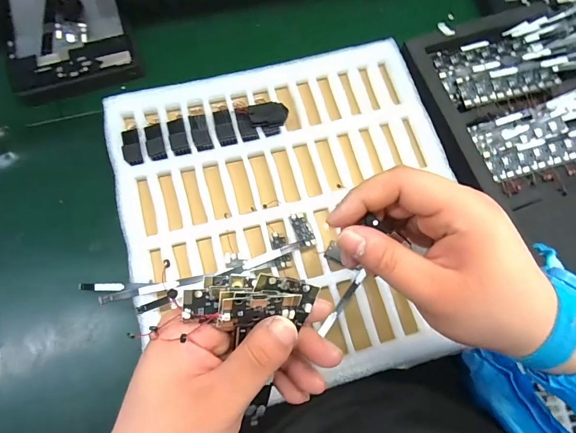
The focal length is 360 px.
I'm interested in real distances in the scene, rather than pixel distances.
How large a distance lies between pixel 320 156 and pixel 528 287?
0.851 ft

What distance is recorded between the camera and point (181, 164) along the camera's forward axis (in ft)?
1.246

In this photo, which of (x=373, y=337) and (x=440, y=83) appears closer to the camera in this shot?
(x=373, y=337)

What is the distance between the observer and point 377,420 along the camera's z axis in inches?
11.42

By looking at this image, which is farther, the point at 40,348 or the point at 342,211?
the point at 40,348

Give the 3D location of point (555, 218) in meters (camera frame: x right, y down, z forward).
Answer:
(0.322, 0.002, 0.430)

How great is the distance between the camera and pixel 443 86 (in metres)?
0.450

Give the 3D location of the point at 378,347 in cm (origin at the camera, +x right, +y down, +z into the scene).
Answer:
(8.4, 12.2, 33.3)

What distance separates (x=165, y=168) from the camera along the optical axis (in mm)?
377

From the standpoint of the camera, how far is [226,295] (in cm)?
18.7

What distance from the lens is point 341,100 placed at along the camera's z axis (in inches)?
16.54

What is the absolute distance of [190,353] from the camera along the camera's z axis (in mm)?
185

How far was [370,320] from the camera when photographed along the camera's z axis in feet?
1.130

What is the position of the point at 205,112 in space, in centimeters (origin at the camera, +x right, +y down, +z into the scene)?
(-9.1, -11.5, 39.5)

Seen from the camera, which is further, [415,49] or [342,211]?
[415,49]

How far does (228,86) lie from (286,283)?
294 mm

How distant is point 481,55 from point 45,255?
0.591 m

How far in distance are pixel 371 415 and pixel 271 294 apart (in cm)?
18.7

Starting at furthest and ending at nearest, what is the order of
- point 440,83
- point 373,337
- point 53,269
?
point 440,83, point 53,269, point 373,337

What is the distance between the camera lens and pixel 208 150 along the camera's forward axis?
386 mm

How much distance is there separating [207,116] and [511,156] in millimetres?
368

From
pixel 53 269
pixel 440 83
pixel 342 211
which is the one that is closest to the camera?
pixel 342 211

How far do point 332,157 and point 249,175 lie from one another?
0.314 feet
